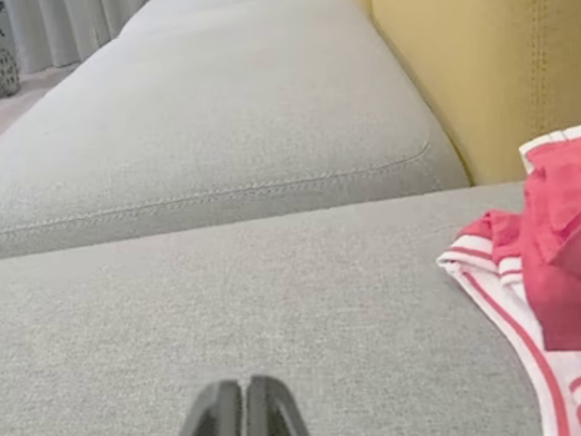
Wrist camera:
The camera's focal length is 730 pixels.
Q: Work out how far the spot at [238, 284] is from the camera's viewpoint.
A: That's 366 mm.
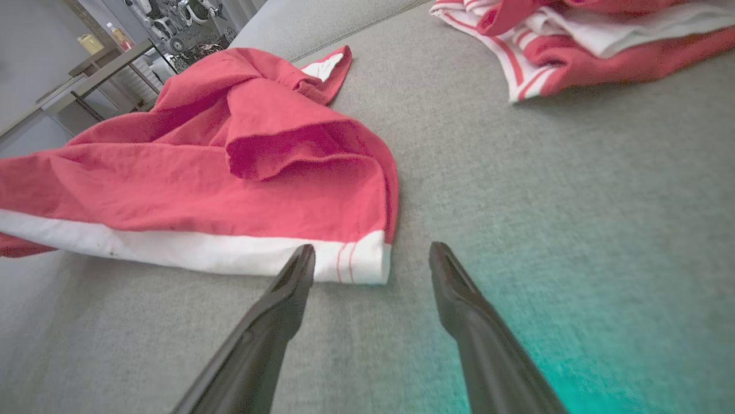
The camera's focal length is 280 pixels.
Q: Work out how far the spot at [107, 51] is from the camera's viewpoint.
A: That's 2252 mm.
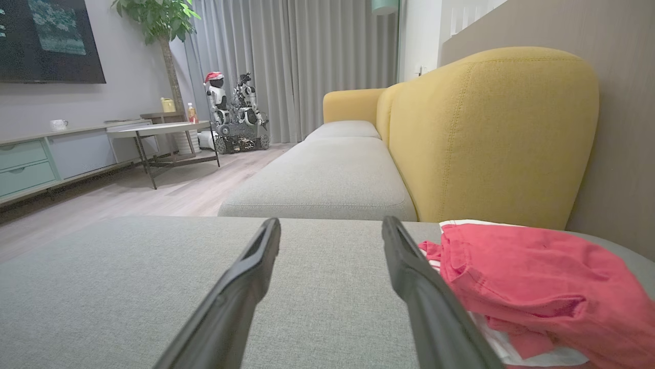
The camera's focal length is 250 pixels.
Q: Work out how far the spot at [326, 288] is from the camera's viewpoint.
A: That's 292 mm.
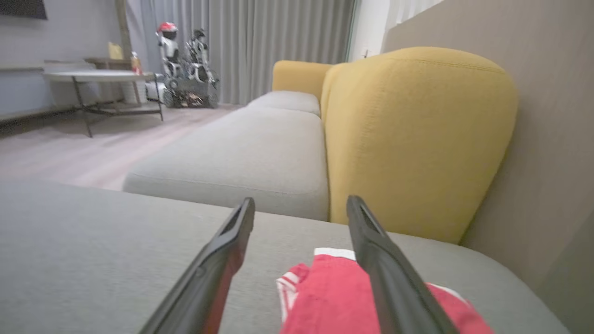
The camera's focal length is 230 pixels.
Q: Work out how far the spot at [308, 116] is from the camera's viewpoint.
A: That's 1352 mm.
